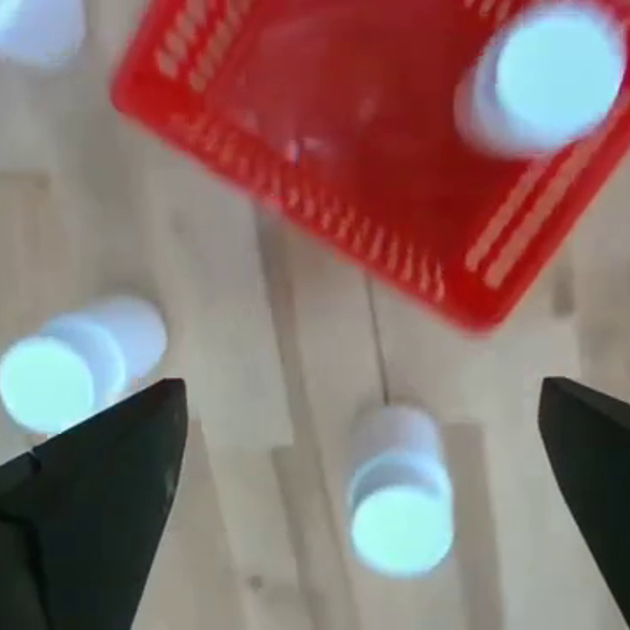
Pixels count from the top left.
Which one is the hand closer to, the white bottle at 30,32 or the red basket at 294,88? The red basket.
